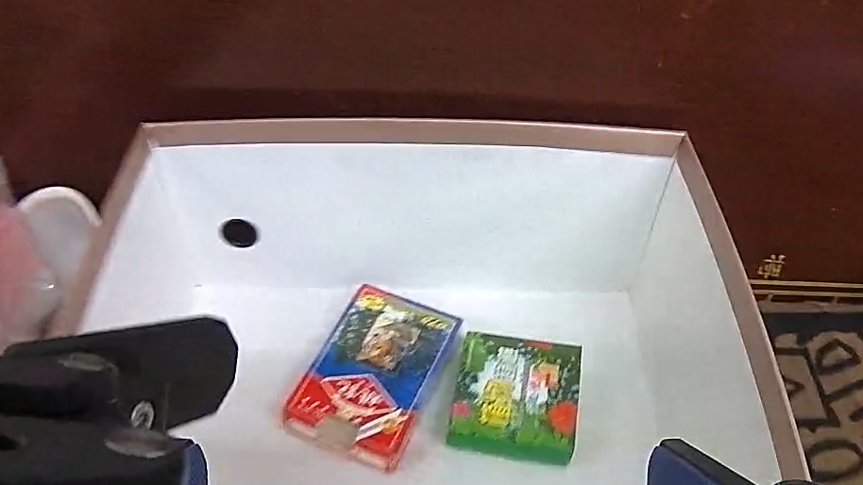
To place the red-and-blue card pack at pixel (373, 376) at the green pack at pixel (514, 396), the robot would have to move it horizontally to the right in the image.
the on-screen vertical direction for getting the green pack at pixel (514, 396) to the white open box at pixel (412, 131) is up
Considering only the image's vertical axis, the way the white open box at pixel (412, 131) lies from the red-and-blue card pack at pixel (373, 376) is up.
